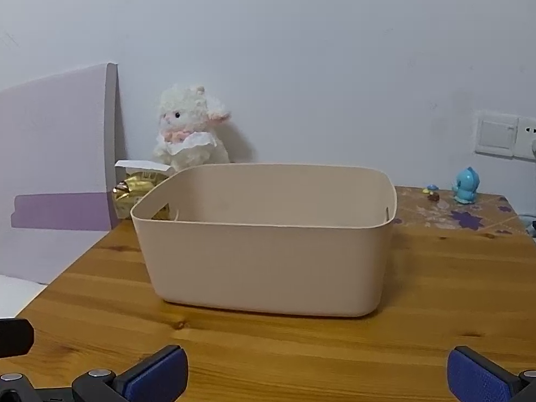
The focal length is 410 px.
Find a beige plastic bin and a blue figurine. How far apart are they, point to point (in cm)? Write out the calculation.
Beige plastic bin: at (272, 238), depth ≈ 38.2 cm
Blue figurine: at (466, 184), depth ≈ 73.5 cm
Offset in the image plane ≈ 34.0 cm
Depth offset = 73.5 - 38.2 = 35.3 cm
Distance = √(offset in the image plane² + depth offset²) = √(34.0² + 35.3²) = 49.0 cm
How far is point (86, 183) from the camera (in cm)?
80.2
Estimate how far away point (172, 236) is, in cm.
39.5
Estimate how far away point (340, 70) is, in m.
0.736
